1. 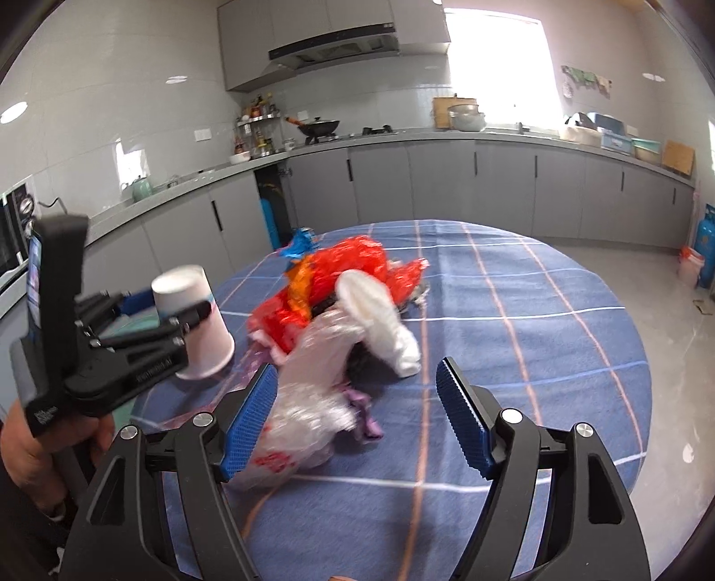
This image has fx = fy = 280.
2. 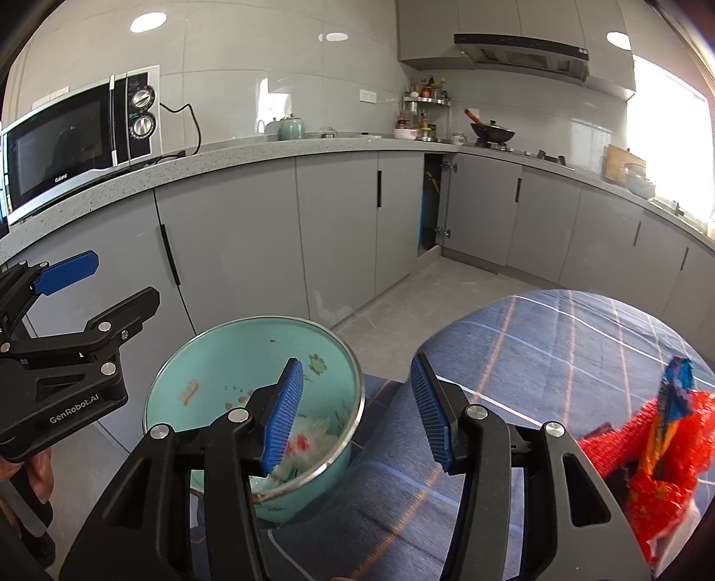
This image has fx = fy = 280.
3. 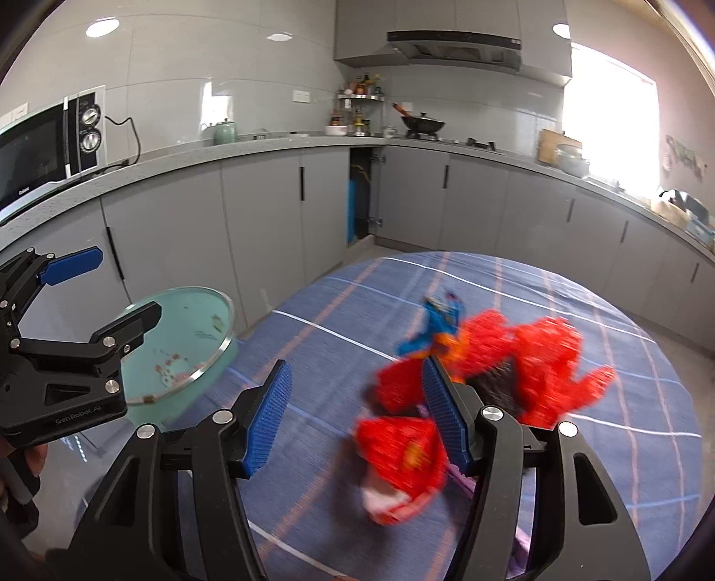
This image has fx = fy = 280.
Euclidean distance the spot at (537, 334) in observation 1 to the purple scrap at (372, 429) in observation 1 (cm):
19.0
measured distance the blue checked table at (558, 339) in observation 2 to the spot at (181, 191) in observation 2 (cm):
70.0
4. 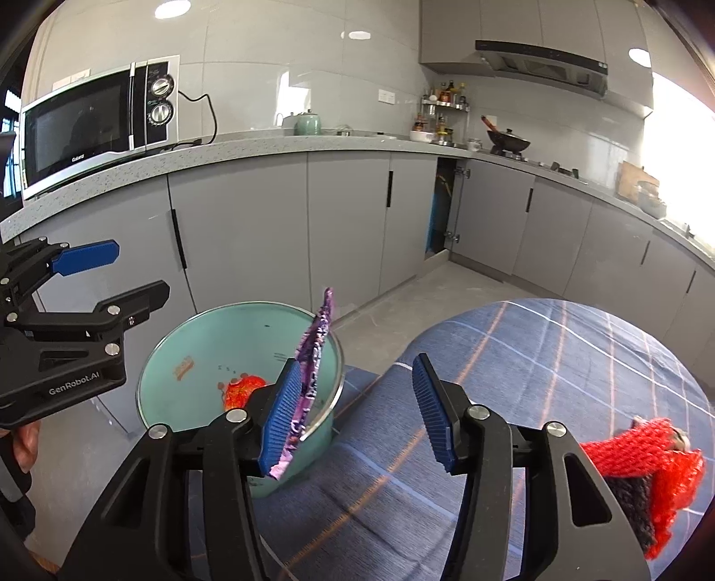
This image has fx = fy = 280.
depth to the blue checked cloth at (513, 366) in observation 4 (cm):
23.2
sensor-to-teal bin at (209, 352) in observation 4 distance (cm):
32.8
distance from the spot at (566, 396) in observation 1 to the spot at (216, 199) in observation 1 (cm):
133.5
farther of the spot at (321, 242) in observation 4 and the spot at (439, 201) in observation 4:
spot at (439, 201) in observation 4
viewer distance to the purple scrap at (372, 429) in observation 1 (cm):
16.2
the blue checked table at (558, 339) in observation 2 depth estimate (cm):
24.6
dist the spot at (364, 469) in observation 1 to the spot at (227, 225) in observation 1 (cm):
128.9
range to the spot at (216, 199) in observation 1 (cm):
110.2
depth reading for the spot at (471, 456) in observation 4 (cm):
6.1
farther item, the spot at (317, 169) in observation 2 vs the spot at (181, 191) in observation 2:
spot at (317, 169) in observation 2
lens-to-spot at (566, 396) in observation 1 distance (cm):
16.0
